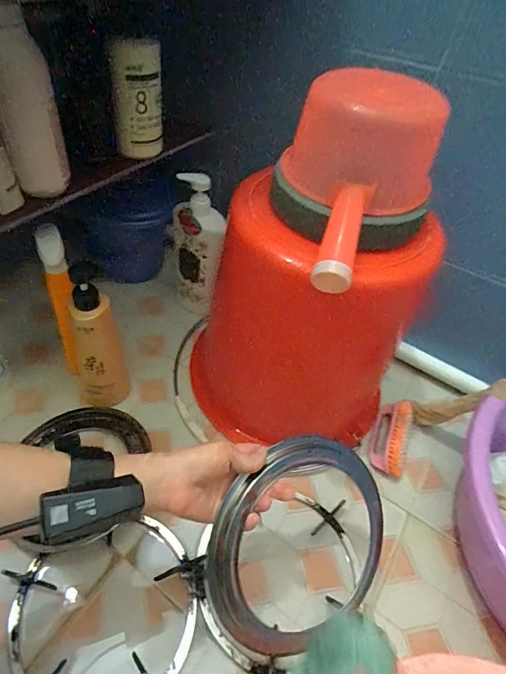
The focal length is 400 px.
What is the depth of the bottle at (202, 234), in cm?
76.2
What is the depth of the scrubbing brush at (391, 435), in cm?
67.6
